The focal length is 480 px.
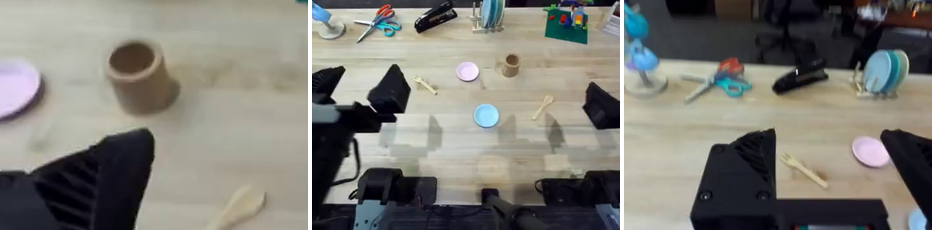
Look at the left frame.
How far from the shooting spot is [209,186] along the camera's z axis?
0.444 meters

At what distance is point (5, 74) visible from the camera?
22.42 inches

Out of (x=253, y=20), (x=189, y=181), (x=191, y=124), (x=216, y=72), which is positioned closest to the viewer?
(x=189, y=181)

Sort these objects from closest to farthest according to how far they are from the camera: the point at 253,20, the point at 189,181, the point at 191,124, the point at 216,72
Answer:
the point at 189,181
the point at 191,124
the point at 216,72
the point at 253,20

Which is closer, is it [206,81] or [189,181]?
[189,181]

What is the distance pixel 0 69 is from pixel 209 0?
0.822 feet

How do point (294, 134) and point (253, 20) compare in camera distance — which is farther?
point (253, 20)

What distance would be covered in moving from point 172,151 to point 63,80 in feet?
0.522

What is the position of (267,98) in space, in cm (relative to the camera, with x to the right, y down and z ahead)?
(11.8, -1.7, 48.9)

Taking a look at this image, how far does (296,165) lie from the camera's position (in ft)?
1.431

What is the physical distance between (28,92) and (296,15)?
1.031 ft

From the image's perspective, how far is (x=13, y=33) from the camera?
2.029ft

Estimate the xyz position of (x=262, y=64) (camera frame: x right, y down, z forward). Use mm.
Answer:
(119, -56, 518)

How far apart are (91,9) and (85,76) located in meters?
0.111

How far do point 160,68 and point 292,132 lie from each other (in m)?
0.144

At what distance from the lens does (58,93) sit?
0.546m

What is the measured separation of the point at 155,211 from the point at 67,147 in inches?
4.61

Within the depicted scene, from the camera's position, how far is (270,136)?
0.461m

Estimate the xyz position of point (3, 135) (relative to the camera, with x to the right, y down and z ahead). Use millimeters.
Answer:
(-146, 20, 525)

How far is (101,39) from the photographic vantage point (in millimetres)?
585

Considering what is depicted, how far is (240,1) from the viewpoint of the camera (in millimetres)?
585

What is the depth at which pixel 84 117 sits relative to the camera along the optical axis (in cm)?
52.0
